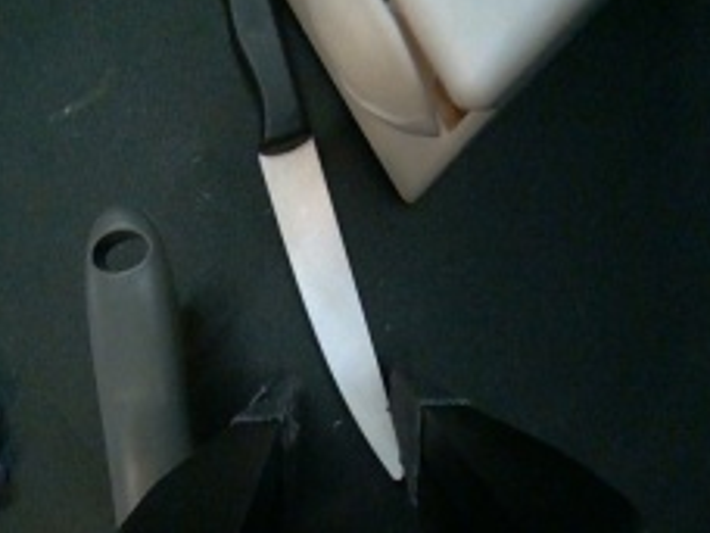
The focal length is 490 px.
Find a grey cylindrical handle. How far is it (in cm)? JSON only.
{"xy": [135, 316], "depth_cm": 11.7}
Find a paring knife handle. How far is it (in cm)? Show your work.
Location: (256, 29)
Edge pixels: (238, 46), (279, 32)
Apparent size = sqrt((279 - 238)^2 + (46 - 32)^2) = 43 px
True size: about 1.3 cm
Distance = focal length * true size / apparent size = 490 * 1.3 / 43 = 14.8 cm
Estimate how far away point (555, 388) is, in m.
0.148
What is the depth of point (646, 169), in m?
0.151
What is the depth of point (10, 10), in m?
0.143
